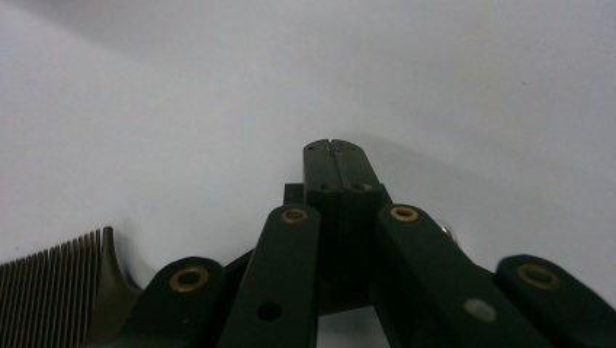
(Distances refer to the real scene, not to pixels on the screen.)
<question>Straight-line distance, point (25, 38) to point (37, 76)?</question>
<answer>~2.8 centimetres</answer>
<question>Where along the depth axis is point (475, 189), counting from the camera?</question>
<answer>Somewhere near 10.3 centimetres.</answer>
<question>In this image, is point (350, 213) over 12 centimetres away from the camera? Reply YES or NO.</question>
<answer>NO</answer>
<question>What's the camera's distance to point (25, 38)?</question>
<answer>It's about 16.4 centimetres away.</answer>
<question>For my depth test, please say which of point (37, 76) and point (401, 125) is the farther object.</question>
<answer>Point (37, 76) is more distant.</answer>
<question>Estimate how far point (350, 213) lies from point (127, 54) in the physical scene.</question>
<answer>The distance is about 13.7 centimetres.</answer>
<question>What is the depth value of point (23, 106)?</question>
<answer>Looks like 15.0 centimetres.</answer>
<question>What's the camera's distance to point (127, 54)?</question>
<answer>Maybe 14.9 centimetres.</answer>
